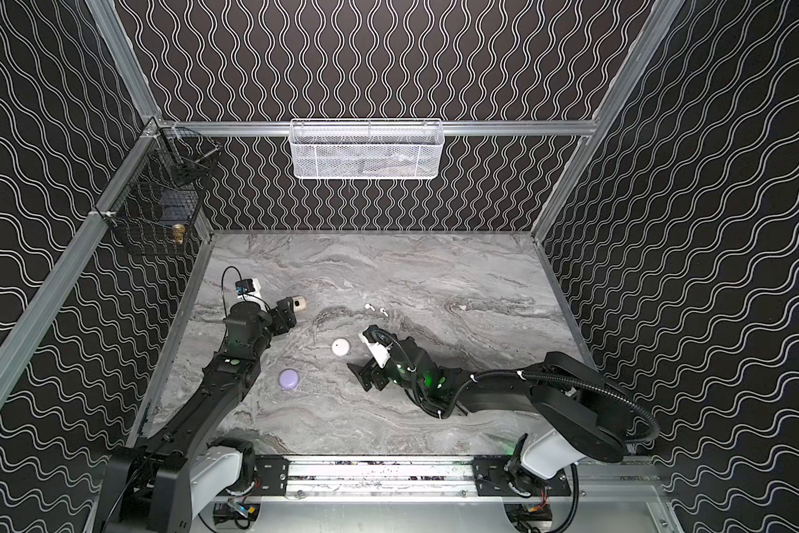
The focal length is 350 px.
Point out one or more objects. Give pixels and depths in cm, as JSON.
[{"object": "small brass object", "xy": [179, 228], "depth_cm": 83.2}, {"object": "black wire basket", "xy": [161, 197], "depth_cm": 92.5}, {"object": "purple round disc", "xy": [288, 379], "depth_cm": 88.9}]
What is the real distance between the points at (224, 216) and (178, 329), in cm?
41.5
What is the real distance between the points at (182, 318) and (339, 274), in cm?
49.6
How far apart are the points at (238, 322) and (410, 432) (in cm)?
49.1
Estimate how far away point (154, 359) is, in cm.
96.3
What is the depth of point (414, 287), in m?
1.08
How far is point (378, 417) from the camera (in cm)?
84.3
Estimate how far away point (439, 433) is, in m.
0.82
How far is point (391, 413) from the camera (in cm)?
84.9
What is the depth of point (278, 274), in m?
1.12
